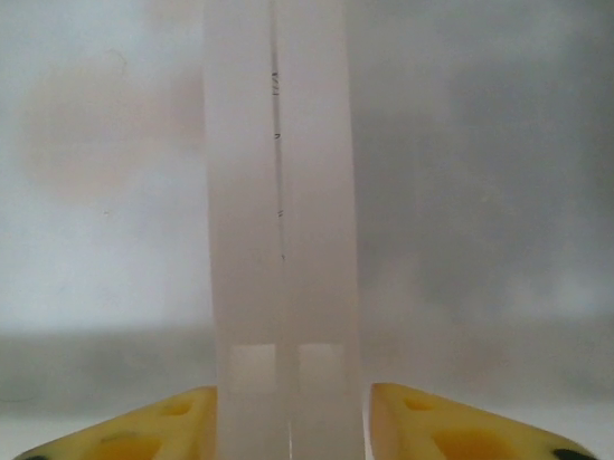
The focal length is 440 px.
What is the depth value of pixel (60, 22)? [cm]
Looks like 14.5 centimetres.
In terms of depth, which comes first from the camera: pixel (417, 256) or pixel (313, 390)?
Pretty sure it's pixel (313, 390).
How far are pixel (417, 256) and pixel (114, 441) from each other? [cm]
Just about 10.0 centimetres.
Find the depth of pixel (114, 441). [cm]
Somewhere near 6.9 centimetres.
